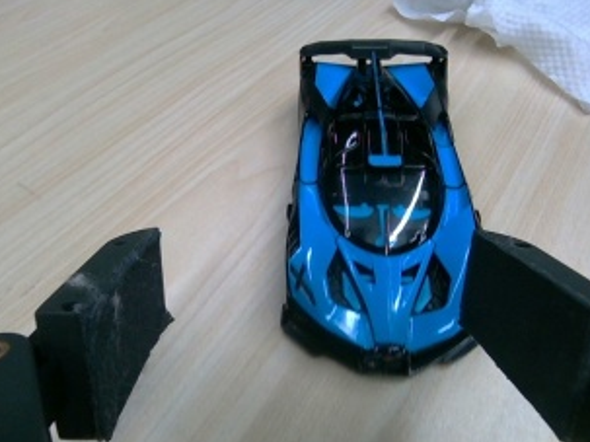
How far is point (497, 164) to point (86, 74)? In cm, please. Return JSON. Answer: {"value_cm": 23.5}
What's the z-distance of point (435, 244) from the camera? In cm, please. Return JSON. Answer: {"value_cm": 14.2}
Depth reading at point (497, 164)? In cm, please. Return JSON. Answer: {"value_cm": 19.8}
